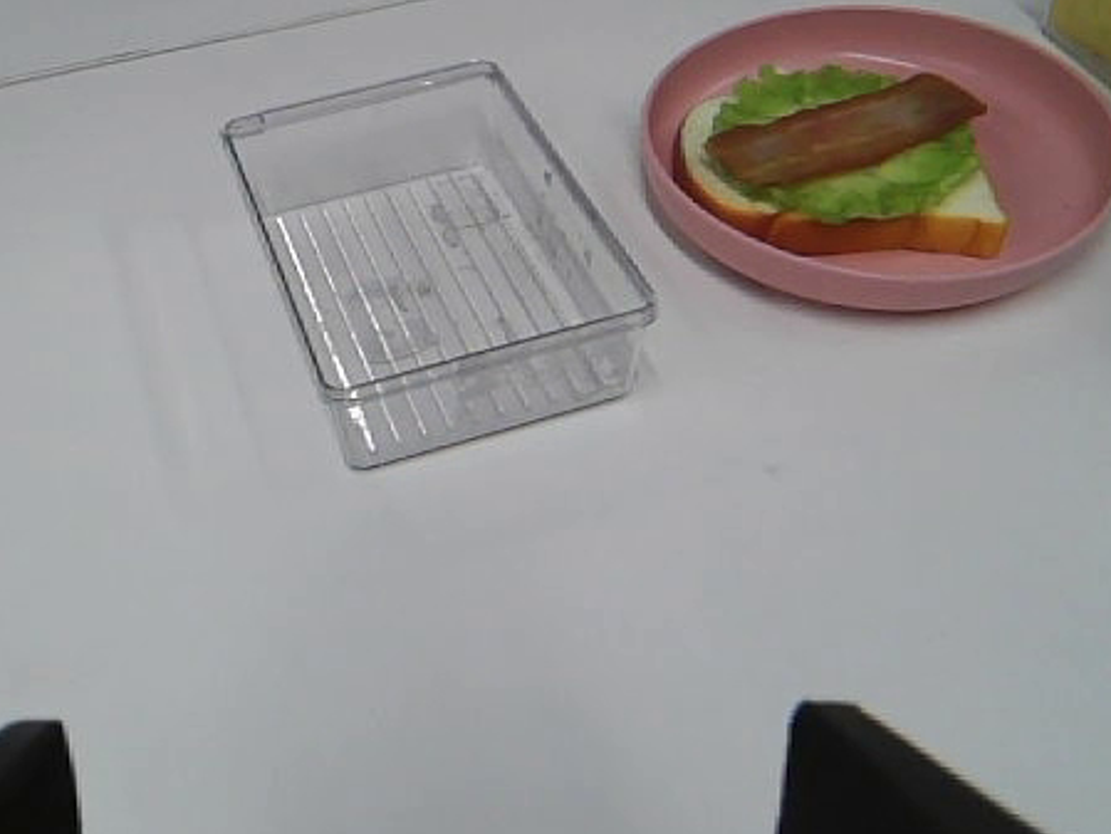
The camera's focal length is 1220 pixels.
Q1. What distance is the strip from the camera at?
[a] 15.2 centimeters
[b] 28.9 centimeters
[c] 54.8 centimeters
[d] 103.9 centimeters
A1. c

Q2. real length of the strip?
[a] 12.4 centimeters
[b] 37.2 centimeters
[c] 21.5 centimeters
[d] 7.1 centimeters
A2. a

